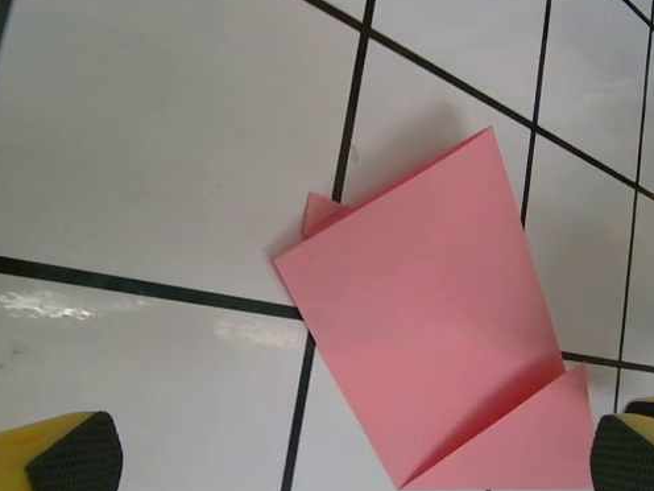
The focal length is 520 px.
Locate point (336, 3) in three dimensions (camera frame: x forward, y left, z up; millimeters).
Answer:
(174, -3, 81)

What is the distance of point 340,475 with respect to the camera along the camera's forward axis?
0.568 feet

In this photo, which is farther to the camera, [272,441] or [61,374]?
[272,441]

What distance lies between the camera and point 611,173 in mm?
272

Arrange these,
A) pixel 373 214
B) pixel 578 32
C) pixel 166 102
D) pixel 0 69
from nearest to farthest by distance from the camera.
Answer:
pixel 0 69, pixel 166 102, pixel 373 214, pixel 578 32

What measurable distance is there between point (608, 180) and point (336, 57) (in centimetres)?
17.8

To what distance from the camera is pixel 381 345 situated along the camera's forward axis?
0.183 m

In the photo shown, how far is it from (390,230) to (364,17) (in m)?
0.075

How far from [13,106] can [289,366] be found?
101 mm

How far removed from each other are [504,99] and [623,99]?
0.345ft

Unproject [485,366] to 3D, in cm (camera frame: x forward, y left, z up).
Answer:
(20.9, -6.5, -4.9)

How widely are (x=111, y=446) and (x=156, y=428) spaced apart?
0.160ft

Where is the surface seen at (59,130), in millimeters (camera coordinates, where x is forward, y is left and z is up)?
(128, 65, 28)

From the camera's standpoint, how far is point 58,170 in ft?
0.421

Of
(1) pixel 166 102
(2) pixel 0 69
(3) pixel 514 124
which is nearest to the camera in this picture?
(2) pixel 0 69

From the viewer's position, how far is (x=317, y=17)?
0.170m

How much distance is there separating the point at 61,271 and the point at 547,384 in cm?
19.7

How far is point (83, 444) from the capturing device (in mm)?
85

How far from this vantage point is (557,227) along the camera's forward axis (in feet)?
0.798

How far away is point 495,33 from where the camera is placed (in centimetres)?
22.0

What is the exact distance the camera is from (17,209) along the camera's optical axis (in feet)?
0.405

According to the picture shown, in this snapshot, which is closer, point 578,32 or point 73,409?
point 73,409

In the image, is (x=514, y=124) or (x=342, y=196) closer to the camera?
(x=342, y=196)
